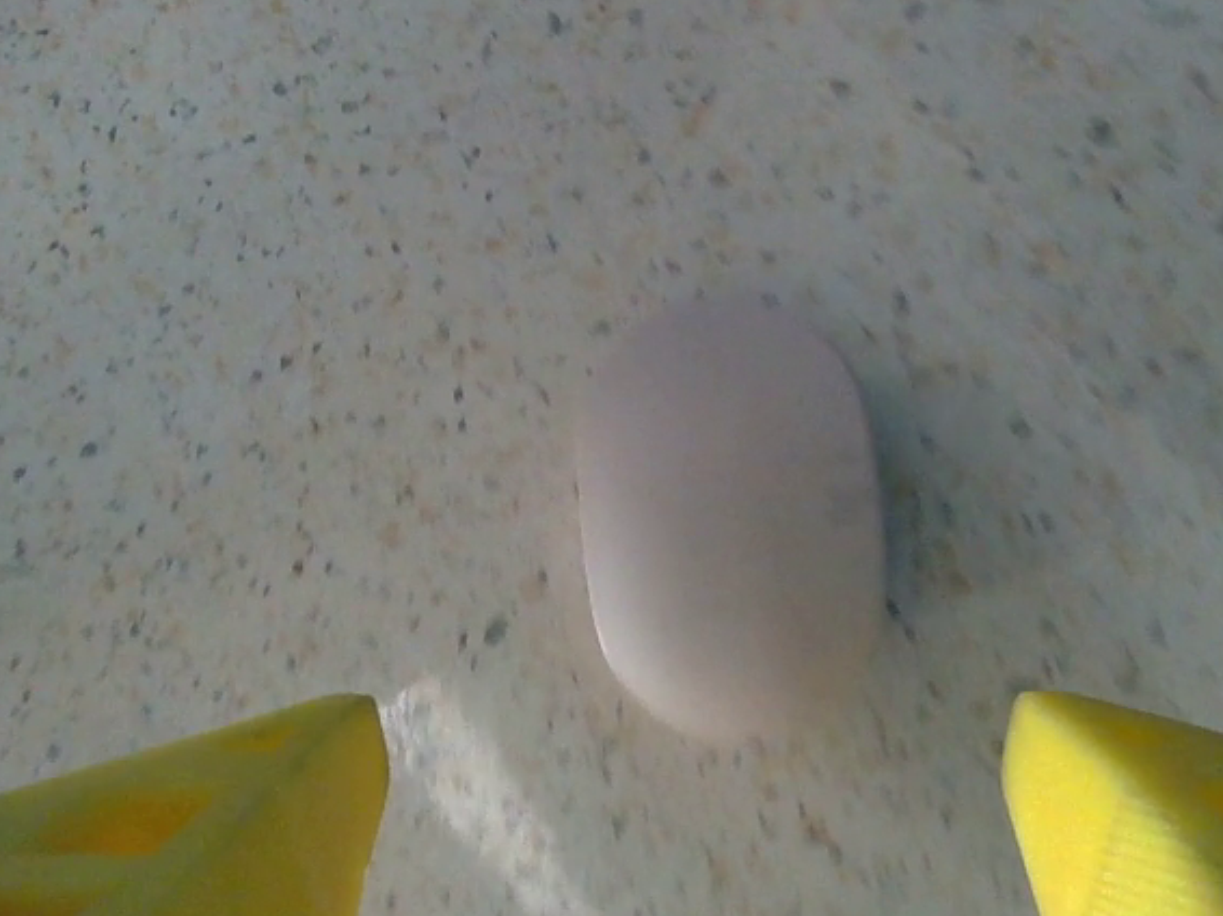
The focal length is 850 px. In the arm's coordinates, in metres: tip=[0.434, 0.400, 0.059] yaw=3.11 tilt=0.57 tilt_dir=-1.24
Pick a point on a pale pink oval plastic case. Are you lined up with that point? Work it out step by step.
Pale pink oval plastic case: at (729, 519)
Going straight down, the gripper lands at: (724, 697)
Gap right in the image ≈ 0.001 m
Gap up in the image ≈ 0.023 m
Image right, in the arm's axes = (cos(yaw), sin(yaw)) = (cos(3.11), sin(3.11)) = (-1.000, 0.032)
Image up, in the arm's axes = (-sin(yaw), cos(yaw)) = (-0.032, -1.000)
Move = gap right × image right + gap up × image up = 0.001 × (-1.000, 0.032) + 0.023 × (-0.032, -1.000) = (-0.002, -0.023) m
New position = tip + move = (0.434, 0.400) + (-0.002, -0.023) = (0.432, 0.377) m
Distance to move = √((-0.002)² + (-0.023)²) = 0.023 m
Lined up (within 0.02 m)? 0.023 ≥ 0.02, so no
